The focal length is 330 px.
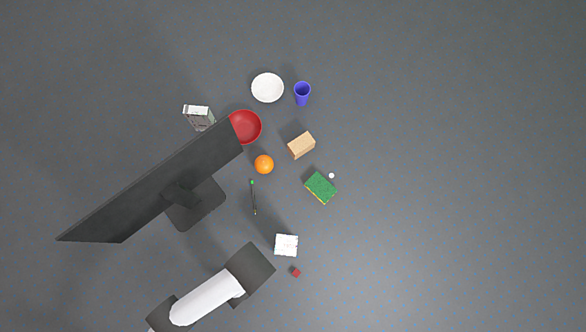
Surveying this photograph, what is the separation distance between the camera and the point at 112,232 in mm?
993

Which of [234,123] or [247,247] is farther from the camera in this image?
[234,123]

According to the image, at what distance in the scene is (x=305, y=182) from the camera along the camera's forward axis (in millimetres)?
1256

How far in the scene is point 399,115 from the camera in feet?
4.476

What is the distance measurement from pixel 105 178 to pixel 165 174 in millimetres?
523

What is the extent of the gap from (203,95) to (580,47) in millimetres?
1674

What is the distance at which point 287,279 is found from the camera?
1.197 metres

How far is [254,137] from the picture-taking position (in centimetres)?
131.3

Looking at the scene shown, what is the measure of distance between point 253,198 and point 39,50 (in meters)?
1.140

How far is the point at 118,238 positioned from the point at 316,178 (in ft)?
2.330

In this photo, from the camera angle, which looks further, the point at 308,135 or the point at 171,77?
the point at 171,77

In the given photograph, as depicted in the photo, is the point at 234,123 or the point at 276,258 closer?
the point at 276,258

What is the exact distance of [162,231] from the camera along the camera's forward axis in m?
1.233

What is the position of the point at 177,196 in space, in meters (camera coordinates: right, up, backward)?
(-0.366, -0.095, -1.035)

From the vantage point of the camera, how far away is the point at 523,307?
1.186 meters

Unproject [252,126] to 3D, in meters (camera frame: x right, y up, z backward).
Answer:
(-0.165, 0.160, -1.338)

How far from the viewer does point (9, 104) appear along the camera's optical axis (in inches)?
53.19
